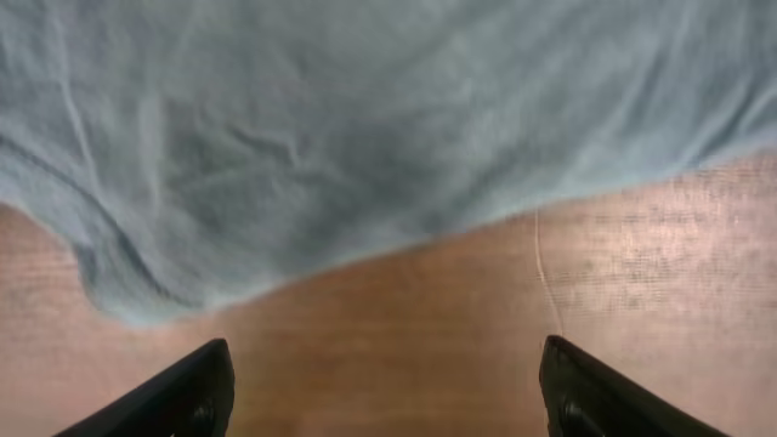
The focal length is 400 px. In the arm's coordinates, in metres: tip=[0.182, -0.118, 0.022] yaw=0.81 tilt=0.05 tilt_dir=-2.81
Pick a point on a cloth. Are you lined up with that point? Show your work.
Cloth: pixel (251, 141)
Where the gripper would land: (392, 280)
Offset right in the image ~ -0.039 m
Offset up in the image ~ 0.045 m
Image right, in the arm's axes = (cos(yaw), sin(yaw)) = (cos(0.81), sin(0.81)) = (0.689, 0.724)
Image up, in the arm's axes = (-sin(yaw), cos(yaw)) = (-0.724, 0.689)
Move = offset right * image right + offset up * image up = -0.039 * (0.689, 0.724) + 0.045 * (-0.724, 0.689) = (-0.059, 0.003) m
Target = tip + move = (0.182, -0.118) + (-0.059, 0.003) = (0.123, -0.115) m
Length of the move = sqrt((-0.059)**2 + 0.003**2) = 0.059 m
Lined up (within 0.02 m)? 0.059 >= 0.02, so no
